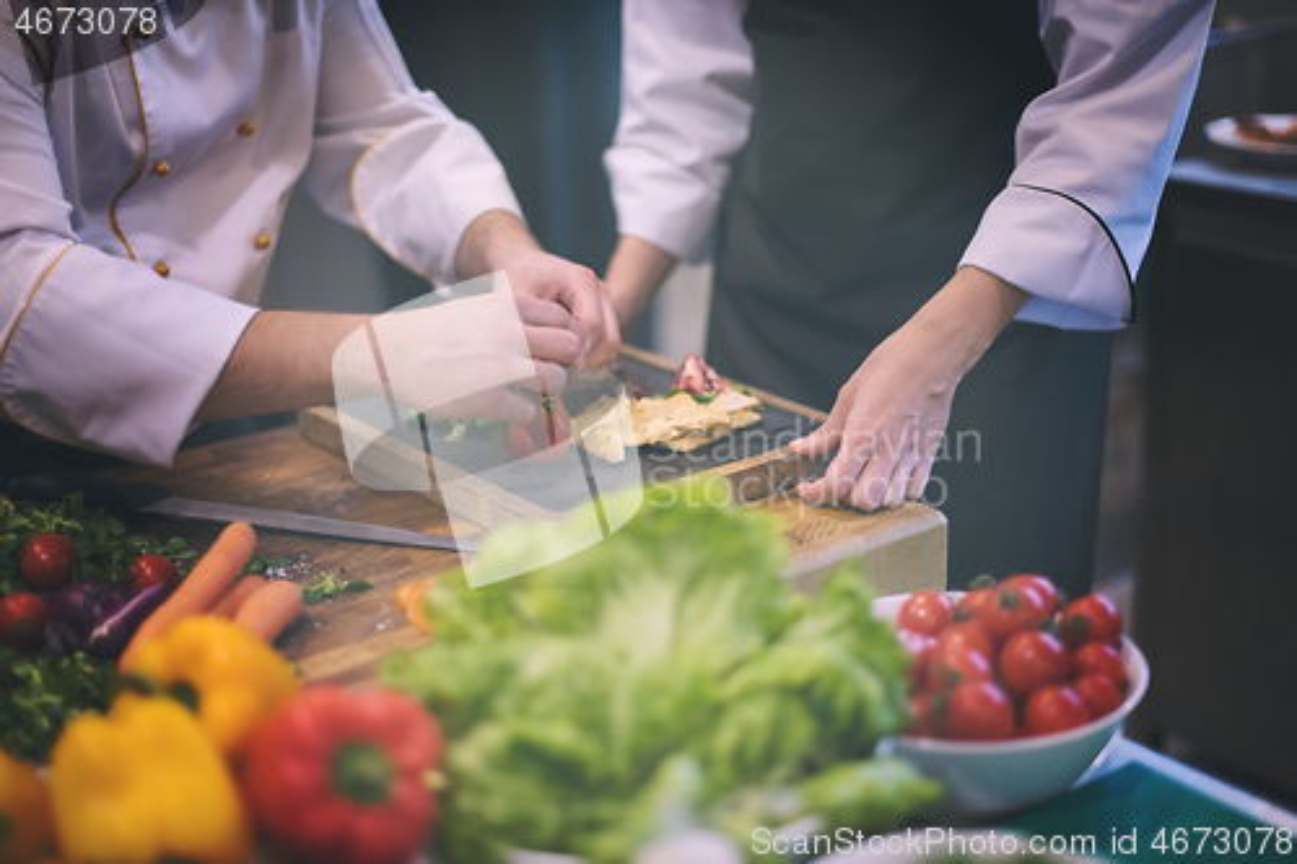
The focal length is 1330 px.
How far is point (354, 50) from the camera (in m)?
1.289
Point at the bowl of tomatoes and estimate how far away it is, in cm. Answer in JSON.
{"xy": [1012, 691], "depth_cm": 73.0}
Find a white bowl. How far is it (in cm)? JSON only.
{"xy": [1015, 758], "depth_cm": 69.1}
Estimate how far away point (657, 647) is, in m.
0.655
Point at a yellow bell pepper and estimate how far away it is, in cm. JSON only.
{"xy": [221, 675], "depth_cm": 66.0}
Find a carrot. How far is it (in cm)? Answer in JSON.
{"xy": [198, 587], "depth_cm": 88.2}
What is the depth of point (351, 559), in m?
1.017
